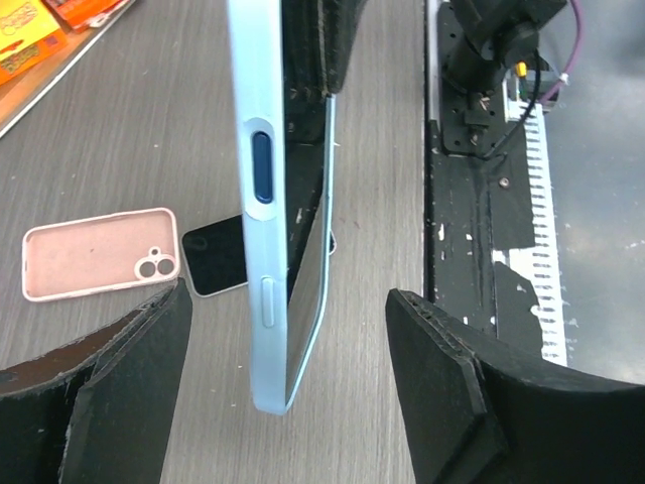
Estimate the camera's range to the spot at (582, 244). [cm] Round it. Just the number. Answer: 46
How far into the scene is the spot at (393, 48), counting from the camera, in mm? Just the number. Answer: 519
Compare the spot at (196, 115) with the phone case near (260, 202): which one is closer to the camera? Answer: phone case near (260, 202)
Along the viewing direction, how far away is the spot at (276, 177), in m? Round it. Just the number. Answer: 0.11
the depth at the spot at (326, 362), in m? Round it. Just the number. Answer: 0.41
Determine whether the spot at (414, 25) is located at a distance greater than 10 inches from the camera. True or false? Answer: true
